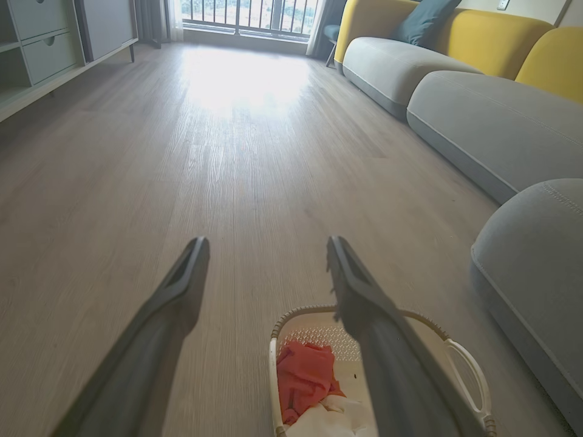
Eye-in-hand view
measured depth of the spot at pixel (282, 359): 18.9 inches
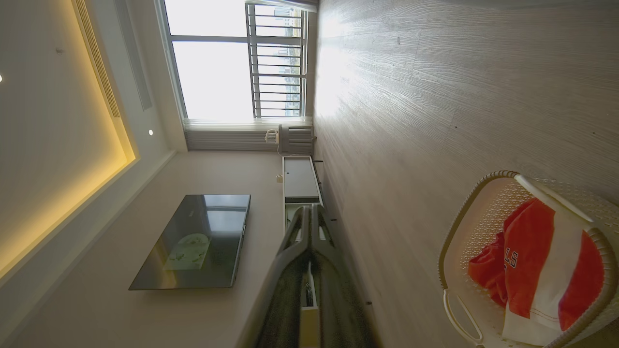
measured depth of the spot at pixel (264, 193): 114.5 inches
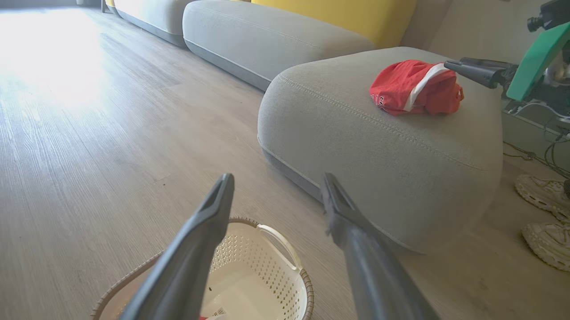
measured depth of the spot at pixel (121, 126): 32.8 inches
